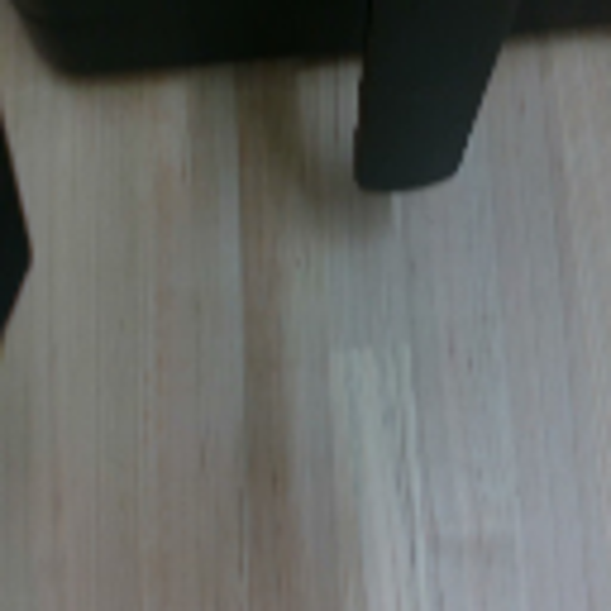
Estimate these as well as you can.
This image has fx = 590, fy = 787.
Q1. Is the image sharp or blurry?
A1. Blurry and low in detail

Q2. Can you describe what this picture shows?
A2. A pale wood-grain surface seen up close, with dark parts, probably of the gripper, reaching in from the top and left edges.

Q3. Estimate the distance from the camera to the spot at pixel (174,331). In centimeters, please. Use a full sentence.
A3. The camera depth at the spot at pixel (174,331) is 23.5 centimeters.

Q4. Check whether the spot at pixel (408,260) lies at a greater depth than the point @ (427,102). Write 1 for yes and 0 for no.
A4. 1

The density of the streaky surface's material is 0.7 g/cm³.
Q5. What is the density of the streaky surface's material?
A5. 0.7 g/cm³

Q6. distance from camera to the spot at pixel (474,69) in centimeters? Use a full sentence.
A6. The z-distance from the camera to the spot at pixel (474,69) is 15.8 centimeters.

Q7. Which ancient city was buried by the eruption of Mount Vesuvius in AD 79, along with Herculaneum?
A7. Pompeii

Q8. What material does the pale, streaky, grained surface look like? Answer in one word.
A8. Wood

